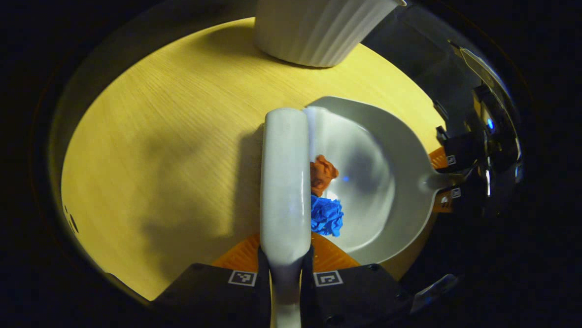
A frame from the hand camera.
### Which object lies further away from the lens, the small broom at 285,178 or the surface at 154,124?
The surface at 154,124 is more distant.

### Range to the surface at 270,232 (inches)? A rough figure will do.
Close to 4in.

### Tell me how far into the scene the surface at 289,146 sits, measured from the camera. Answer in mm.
I'd say 121mm.

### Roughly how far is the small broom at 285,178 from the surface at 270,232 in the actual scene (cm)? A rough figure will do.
They're about 5cm apart.

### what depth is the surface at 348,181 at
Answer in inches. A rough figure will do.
Close to 7in.

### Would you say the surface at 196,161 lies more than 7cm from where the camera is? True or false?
True.

